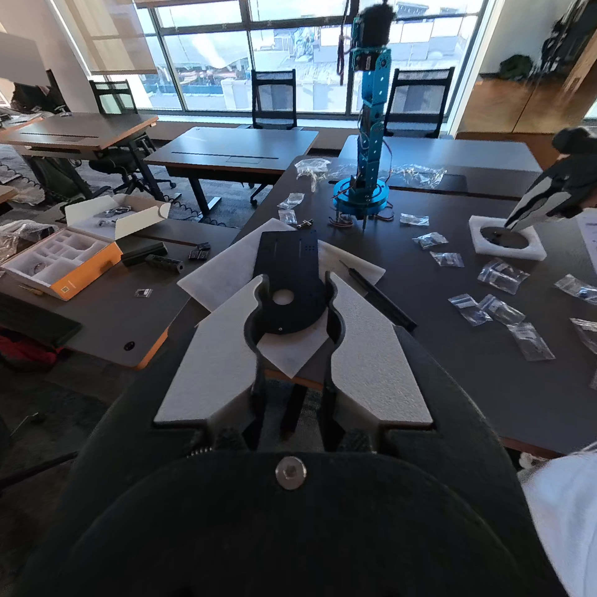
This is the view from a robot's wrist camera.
Which is at less depth: the spot at pixel (307, 72) or the spot at pixel (282, 226)?
Answer:
spot at pixel (282, 226)
Give me the direct distance from the spot at pixel (141, 247) to the spot at pixel (448, 159). Give it in centimeters. Just the number.
Answer:
191
Tell me whether the spot at pixel (143, 102) is closer to the camera than the spot at pixel (448, 159).
Answer:
Nope.
Which one is more distant from the lens: the spot at pixel (141, 247) or the spot at pixel (369, 109)?
Answer:
spot at pixel (141, 247)
